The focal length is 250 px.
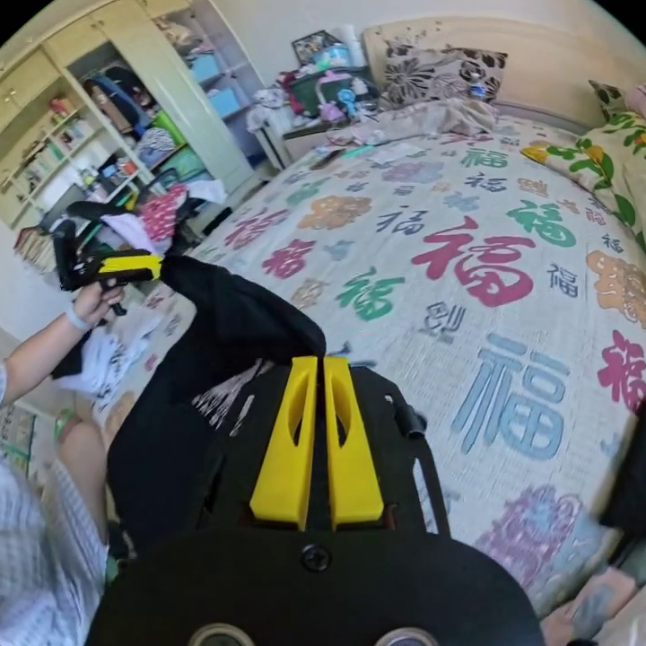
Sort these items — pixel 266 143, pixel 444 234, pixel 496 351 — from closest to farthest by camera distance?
pixel 496 351 < pixel 444 234 < pixel 266 143

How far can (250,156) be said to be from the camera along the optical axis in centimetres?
250.3

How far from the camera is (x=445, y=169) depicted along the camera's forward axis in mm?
582

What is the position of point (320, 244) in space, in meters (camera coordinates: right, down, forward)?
(-0.005, -0.166, 0.520)

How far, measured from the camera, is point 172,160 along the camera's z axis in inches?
67.97

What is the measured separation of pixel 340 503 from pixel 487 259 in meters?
0.420

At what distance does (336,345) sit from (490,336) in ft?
0.677

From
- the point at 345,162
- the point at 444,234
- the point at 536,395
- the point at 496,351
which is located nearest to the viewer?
the point at 536,395

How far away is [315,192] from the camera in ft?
2.350

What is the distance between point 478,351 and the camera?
0.890ft

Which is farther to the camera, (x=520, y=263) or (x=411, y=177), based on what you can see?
(x=411, y=177)

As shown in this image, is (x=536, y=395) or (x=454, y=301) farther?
(x=454, y=301)

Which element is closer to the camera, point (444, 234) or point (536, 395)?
point (536, 395)

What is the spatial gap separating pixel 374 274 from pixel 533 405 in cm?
29.8

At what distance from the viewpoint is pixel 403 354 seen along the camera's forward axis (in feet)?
0.998

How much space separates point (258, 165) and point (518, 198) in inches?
104.53

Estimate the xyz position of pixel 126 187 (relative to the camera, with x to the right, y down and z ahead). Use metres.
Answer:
(-1.617, -1.217, 1.579)

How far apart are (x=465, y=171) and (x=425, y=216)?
0.266 meters

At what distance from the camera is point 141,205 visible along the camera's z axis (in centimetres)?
125.2

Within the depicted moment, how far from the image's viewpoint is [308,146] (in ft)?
4.719

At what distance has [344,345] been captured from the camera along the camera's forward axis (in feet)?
1.121

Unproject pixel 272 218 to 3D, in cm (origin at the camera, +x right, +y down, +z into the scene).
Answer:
(-15.1, -31.9, 72.6)

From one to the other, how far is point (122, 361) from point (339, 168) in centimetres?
90.3
